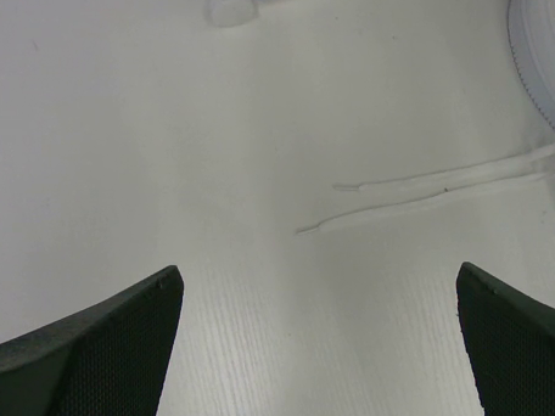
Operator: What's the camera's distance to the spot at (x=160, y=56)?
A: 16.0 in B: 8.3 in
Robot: A
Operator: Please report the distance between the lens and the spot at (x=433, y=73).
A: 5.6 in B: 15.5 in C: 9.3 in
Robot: B
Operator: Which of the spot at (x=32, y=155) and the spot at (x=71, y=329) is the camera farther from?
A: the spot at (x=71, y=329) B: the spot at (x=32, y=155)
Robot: B
